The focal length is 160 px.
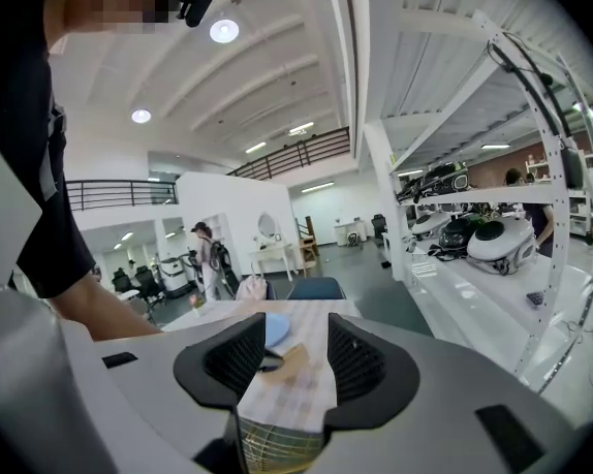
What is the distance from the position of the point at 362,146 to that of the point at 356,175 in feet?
8.27

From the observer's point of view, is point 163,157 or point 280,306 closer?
point 280,306

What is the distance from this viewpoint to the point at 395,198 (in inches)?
70.46

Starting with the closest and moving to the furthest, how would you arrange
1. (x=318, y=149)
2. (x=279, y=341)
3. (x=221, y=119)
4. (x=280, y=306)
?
(x=279, y=341) → (x=280, y=306) → (x=318, y=149) → (x=221, y=119)

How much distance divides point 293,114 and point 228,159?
12.376 feet

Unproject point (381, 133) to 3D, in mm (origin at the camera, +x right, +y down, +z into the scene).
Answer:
(1172, -1417, 1768)

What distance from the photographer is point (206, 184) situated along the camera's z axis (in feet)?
13.11

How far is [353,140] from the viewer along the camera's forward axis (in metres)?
3.06

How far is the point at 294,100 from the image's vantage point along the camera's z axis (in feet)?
16.22

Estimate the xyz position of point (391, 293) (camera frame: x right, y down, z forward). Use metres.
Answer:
(1.284, 0.766, 1.867)

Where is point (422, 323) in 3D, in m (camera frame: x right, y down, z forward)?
(1.238, 0.847, 1.175)

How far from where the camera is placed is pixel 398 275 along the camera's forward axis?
2.09 metres

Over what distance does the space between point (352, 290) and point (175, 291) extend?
436.8 cm

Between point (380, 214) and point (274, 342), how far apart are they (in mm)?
5539

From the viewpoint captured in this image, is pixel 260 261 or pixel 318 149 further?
pixel 318 149

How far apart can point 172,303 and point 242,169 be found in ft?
15.93

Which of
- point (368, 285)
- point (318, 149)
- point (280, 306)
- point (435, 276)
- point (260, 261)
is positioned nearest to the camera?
point (280, 306)

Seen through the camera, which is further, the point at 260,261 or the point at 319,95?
the point at 319,95

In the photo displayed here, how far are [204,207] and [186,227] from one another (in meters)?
1.21

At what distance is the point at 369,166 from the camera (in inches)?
191.72

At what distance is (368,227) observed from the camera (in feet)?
17.30

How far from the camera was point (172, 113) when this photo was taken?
3953 millimetres

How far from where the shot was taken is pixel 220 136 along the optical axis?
238.62 inches
